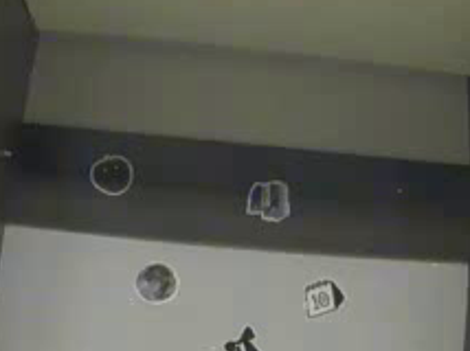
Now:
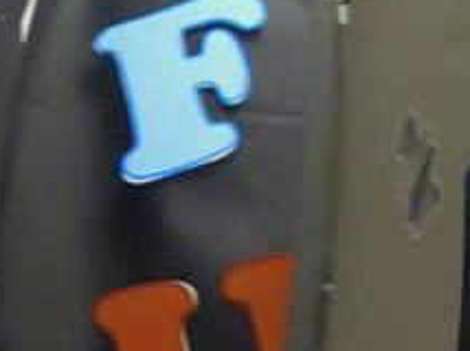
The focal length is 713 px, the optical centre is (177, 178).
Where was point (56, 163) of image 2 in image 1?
out of view
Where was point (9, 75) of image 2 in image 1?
out of view
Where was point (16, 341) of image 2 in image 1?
out of view
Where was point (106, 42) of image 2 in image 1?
out of view
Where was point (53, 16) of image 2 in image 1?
out of view
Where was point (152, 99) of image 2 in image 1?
out of view
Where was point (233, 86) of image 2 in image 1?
out of view
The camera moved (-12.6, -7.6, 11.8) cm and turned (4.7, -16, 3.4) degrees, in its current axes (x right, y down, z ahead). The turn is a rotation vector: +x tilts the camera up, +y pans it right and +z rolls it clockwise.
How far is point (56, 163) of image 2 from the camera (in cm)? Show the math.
In image 1: out of view, so can't triangulate
Estimated depth ≈ 100.5 cm
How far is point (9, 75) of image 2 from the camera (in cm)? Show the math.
In image 1: out of view, so can't triangulate
Estimated depth ≈ 108.9 cm
